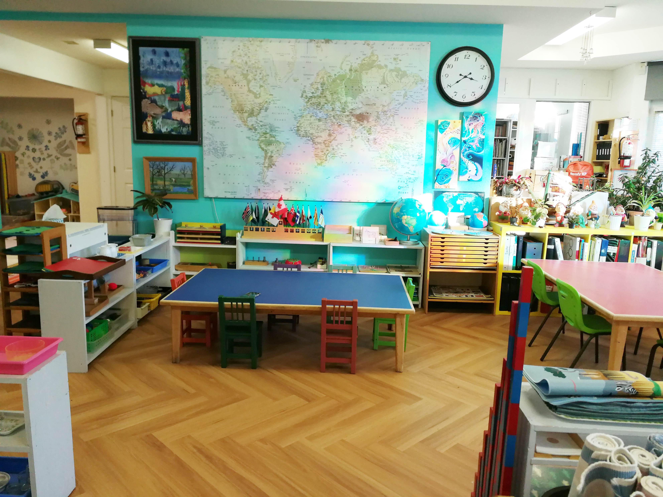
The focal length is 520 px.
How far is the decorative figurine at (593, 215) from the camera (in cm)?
454.5
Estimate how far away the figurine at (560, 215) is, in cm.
443.4
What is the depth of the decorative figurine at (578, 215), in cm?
446.2
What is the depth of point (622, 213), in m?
4.58
